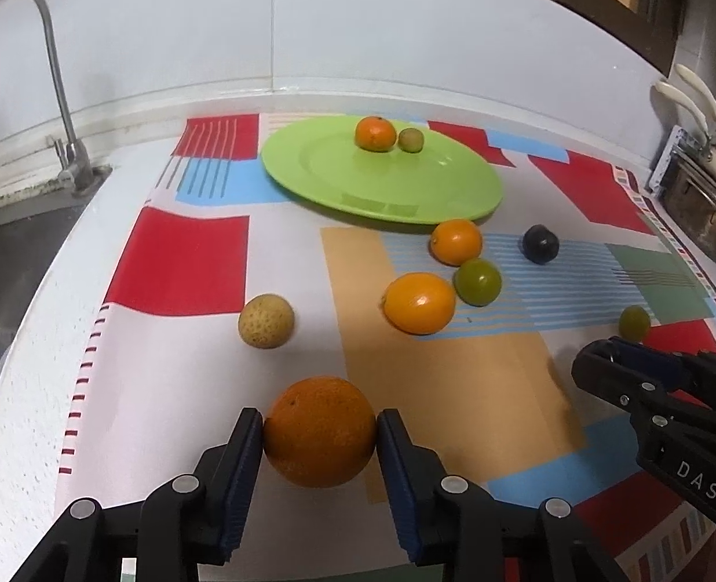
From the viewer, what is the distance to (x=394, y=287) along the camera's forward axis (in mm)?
178

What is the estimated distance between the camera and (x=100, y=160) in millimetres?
319

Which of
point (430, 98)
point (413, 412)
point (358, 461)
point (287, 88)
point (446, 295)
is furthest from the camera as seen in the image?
point (430, 98)

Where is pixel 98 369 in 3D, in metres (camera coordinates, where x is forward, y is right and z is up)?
(0.132, -0.122, -0.035)

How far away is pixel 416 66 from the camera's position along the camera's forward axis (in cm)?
37.4

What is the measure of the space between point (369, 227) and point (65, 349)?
0.702 feet

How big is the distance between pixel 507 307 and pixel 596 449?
10.5cm

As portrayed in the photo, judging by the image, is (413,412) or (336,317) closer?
(413,412)

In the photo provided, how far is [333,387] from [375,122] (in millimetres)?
293

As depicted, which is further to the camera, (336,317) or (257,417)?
(336,317)

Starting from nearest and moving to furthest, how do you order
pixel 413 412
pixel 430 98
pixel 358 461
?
pixel 358 461 → pixel 413 412 → pixel 430 98

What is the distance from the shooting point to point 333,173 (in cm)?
29.6

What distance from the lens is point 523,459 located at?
14.4 cm

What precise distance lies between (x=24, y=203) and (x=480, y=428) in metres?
0.504

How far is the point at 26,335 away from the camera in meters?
0.150

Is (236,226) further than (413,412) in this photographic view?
Yes

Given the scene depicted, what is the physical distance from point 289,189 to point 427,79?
0.269 metres

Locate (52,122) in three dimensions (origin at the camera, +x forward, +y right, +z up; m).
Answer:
(0.295, -0.382, 0.238)

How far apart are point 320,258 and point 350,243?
0.026m

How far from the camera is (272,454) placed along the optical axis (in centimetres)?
9.6

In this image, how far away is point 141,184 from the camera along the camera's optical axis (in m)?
0.279

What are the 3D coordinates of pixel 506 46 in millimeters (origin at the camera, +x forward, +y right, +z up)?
(357, 201, 322)

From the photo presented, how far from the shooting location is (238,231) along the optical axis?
23.2 centimetres
